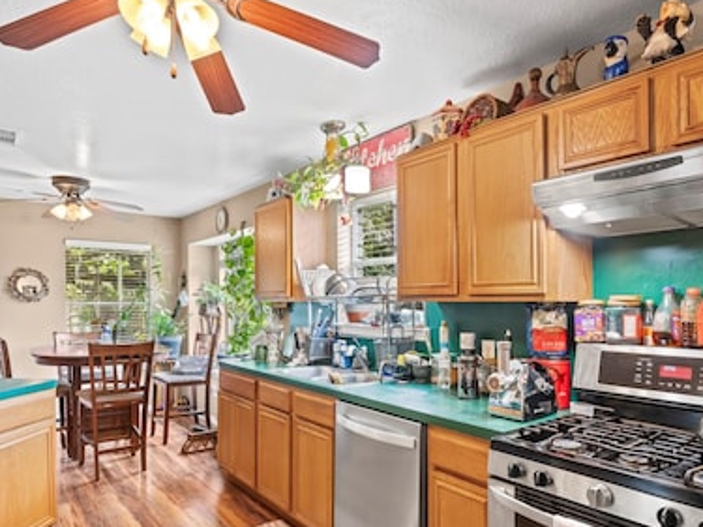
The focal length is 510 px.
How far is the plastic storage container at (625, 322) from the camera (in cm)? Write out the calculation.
Edge pixels: (625, 295), (625, 343)
Real span ≈ 19.5 cm
Span in the image = 343 − 295 = 48 px
Depth = focal length × real span ÷ span in the image = 510 × 19.5 ÷ 48 = 207.2 cm
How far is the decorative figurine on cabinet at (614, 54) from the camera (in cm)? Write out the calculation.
Edge pixels: (617, 34), (616, 78)
Real span ≈ 16.6 cm
Span in the image = √((617 − 616)² + (78 − 34)²) = 44 px
Depth = focal length × real span ÷ span in the image = 510 × 16.6 ÷ 44 = 192.4 cm
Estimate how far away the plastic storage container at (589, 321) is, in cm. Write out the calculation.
Edge pixels: (589, 299), (589, 342)
Real span ≈ 17.9 cm
Span in the image = 342 − 299 = 43 px
Depth = focal length × real span ÷ span in the image = 510 × 17.9 ÷ 43 = 212.3 cm
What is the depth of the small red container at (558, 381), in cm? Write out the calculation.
Edge pixels: (541, 357), (566, 409)
Real span ≈ 24.0 cm
Span in the image = √((566 − 541)² + (409 − 357)²) = 58 px
Depth = focal length × real span ÷ span in the image = 510 × 24.0 ÷ 58 = 211.0 cm
